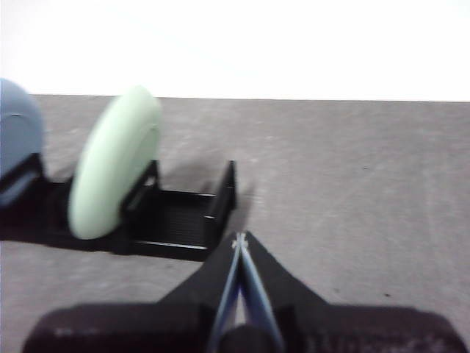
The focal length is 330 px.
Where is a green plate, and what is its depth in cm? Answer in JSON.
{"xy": [114, 169], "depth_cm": 34.0}
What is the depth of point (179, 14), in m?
0.75
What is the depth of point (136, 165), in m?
0.40
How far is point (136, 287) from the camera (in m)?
0.38
